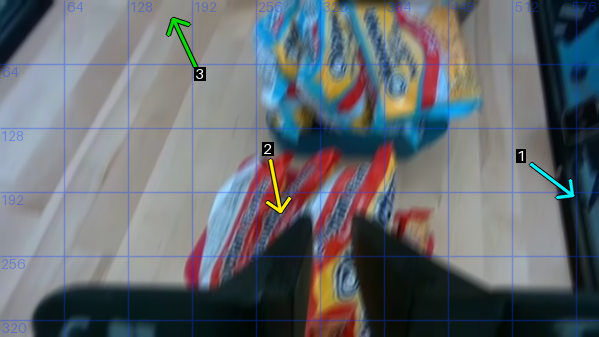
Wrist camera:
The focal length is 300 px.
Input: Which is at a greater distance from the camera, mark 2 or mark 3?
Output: Mark 3
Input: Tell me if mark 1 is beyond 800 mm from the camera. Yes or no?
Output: No
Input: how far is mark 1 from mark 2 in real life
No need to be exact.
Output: 363 mm
